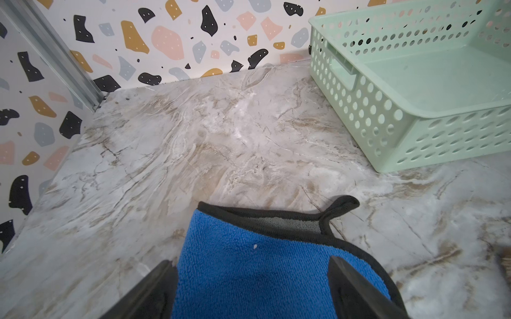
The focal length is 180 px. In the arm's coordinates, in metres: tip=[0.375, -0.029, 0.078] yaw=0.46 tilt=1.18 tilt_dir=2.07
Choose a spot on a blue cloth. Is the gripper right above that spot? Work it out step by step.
Blue cloth: at (238, 280)
Where the gripper would land: (258, 280)
Offset right in the picture ≈ -0.013 m
Offset up in the picture ≈ 0.000 m
Picture right, in the arm's axes = (cos(yaw), sin(yaw)) = (cos(0.46), sin(0.46)) = (0.896, 0.444)
Picture up, in the arm's axes = (-sin(yaw), cos(yaw)) = (-0.444, 0.896)
Move = offset right × picture right + offset up × picture up = -0.013 × (0.896, 0.444) + 0.000 × (-0.444, 0.896) = (-0.012, -0.006) m
New position = tip + move = (0.375, -0.029) + (-0.012, -0.006) = (0.363, -0.035) m
Length of the move = √((-0.012)² + (-0.006)²) = 0.013 m
Lined up (within 0.02 m)? 0.013 < 0.02, so yes
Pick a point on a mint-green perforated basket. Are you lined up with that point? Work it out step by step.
Mint-green perforated basket: at (410, 63)
Where the gripper would land: (258, 280)
Offset right in the picture ≈ 0.281 m
Offset up in the picture ≈ 0.312 m
Picture right, in the arm's axes = (cos(yaw), sin(yaw)) = (cos(0.46), sin(0.46)) = (0.896, 0.444)
Picture up, in the arm's axes = (-sin(yaw), cos(yaw)) = (-0.444, 0.896)
Move = offset right × picture right + offset up × picture up = 0.281 × (0.896, 0.444) + 0.312 × (-0.444, 0.896) = (0.113, 0.404) m
New position = tip + move = (0.375, -0.029) + (0.113, 0.404) = (0.488, 0.375) m
Length of the move = √(0.113² + 0.404²) = 0.420 m
Lined up (within 0.02 m)? 0.420 ≥ 0.02, so no
